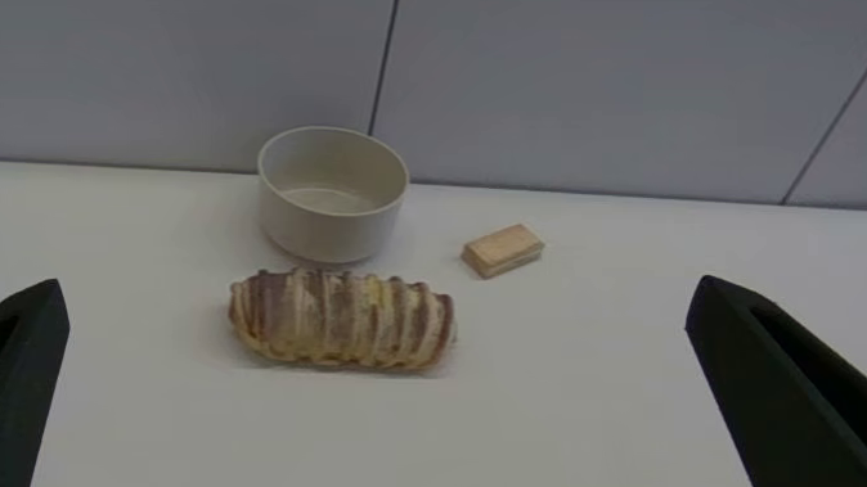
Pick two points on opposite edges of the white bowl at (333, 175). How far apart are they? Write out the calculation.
Real span ≈ 11.1 cm
Opposite edges: (260, 195), (404, 195)
Apparent span = 404 - 260 = 144 px
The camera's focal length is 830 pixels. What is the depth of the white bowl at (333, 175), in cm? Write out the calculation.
Distance from the camera = focal length × real span / apparent span = 830 × 11.1 / 144 = 64.0 cm
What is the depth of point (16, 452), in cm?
10.0
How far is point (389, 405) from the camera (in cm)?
53.9
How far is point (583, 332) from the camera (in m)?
0.61
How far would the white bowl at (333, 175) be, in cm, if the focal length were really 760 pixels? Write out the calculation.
Distance from the camera = focal length × real span / apparent span = 760 × 11.1 / 144 = 58.6 cm
